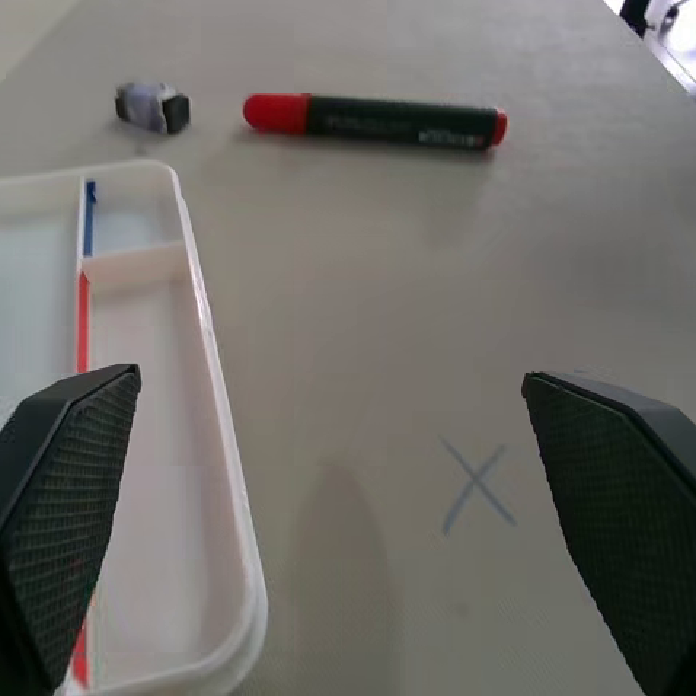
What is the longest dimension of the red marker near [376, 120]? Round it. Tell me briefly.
13 centimetres or so.
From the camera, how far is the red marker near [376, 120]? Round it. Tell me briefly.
Maybe 28 centimetres.
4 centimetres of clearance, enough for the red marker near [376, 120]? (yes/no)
yes
